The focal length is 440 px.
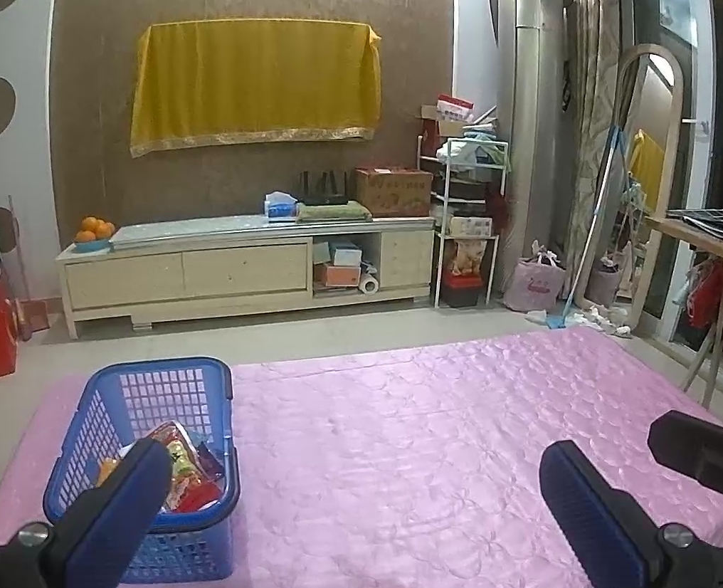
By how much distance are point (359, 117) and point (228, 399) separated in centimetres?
176.5

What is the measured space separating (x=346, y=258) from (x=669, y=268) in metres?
1.537

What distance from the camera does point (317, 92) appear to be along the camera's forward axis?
1818mm

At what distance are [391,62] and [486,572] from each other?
210.5 cm

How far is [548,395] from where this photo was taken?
0.650 metres

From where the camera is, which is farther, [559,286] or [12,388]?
[559,286]

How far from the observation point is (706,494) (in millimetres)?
397

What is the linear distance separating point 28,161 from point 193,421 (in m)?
1.864

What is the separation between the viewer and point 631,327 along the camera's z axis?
5.899 ft

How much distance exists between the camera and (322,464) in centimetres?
50.0

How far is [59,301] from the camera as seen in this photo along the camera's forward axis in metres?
1.787

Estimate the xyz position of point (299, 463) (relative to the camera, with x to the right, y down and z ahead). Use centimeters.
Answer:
(-7.5, 20.5, 49.9)

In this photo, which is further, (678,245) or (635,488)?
(678,245)

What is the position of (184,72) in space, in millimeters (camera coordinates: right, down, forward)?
(-756, -965, 1599)

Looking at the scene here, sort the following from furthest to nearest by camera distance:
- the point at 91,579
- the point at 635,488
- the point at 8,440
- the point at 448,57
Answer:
1. the point at 448,57
2. the point at 8,440
3. the point at 635,488
4. the point at 91,579

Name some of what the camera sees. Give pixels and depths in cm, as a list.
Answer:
- pink quilted cloth (418,476): 48.6 cm
- blue plastic basket (162,398): 48.2 cm
- TV cabinet (247,270): 173.4 cm

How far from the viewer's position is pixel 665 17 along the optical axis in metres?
1.613

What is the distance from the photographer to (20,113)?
4.700 feet
